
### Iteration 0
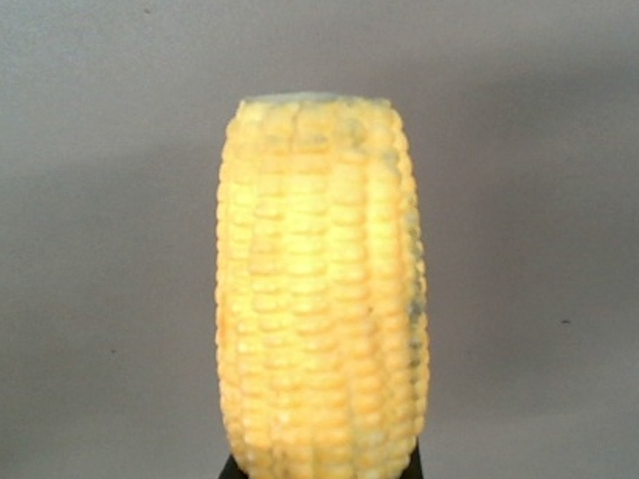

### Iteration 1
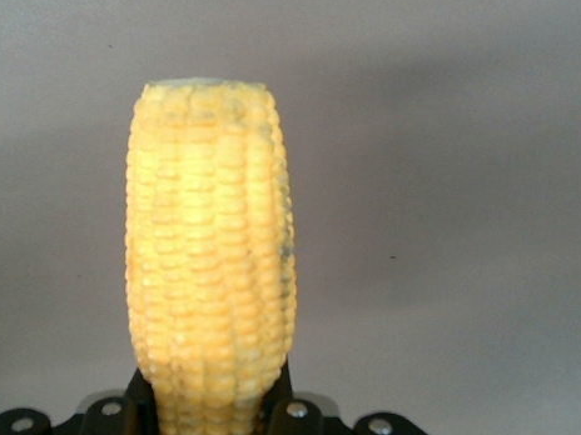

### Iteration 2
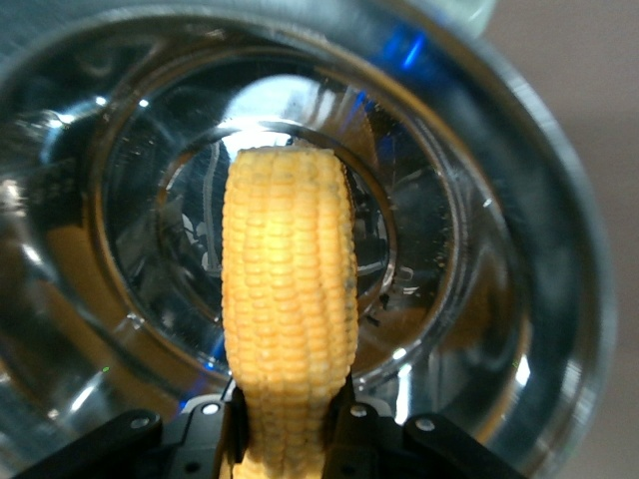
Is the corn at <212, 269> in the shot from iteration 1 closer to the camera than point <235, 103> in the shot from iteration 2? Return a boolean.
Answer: True
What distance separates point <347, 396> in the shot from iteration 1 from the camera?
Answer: 38.7 cm
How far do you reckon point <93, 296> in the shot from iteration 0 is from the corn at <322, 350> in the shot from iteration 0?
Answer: 19.6 cm
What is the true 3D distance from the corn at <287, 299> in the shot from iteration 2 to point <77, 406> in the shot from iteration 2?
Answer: 16.4 cm
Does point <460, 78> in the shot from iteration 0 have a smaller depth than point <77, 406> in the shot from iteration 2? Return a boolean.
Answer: False
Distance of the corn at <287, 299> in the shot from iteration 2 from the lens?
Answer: 11.4 cm
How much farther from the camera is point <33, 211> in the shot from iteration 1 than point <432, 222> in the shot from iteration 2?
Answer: 10.0 cm
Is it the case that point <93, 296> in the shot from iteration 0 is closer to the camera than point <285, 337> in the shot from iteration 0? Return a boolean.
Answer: False
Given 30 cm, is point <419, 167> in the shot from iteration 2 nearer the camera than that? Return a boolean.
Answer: True
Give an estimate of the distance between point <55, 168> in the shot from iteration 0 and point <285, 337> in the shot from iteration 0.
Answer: 18.5 cm
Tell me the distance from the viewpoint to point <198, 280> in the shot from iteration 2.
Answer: 22.4 cm
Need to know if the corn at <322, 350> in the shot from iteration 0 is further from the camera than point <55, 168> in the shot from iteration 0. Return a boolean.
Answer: False
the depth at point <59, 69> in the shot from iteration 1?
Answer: 26.8 cm
